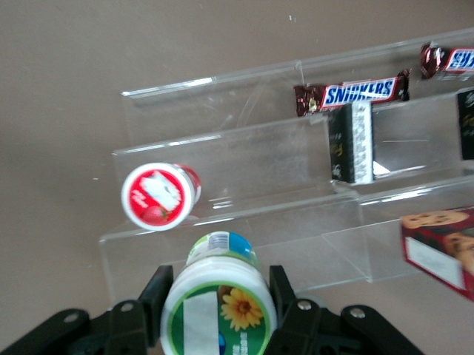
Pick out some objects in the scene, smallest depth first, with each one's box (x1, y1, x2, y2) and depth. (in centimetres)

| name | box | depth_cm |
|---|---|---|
| red cookie box | [401, 206, 474, 301] | 20.0 |
| red white yogurt cup | [121, 163, 201, 231] | 22.4 |
| black box | [328, 101, 374, 184] | 25.4 |
| clear acrylic display rack | [100, 29, 474, 303] | 32.1 |
| snickers candy bar | [421, 42, 474, 78] | 34.8 |
| snickers candy bar | [294, 69, 410, 116] | 35.4 |

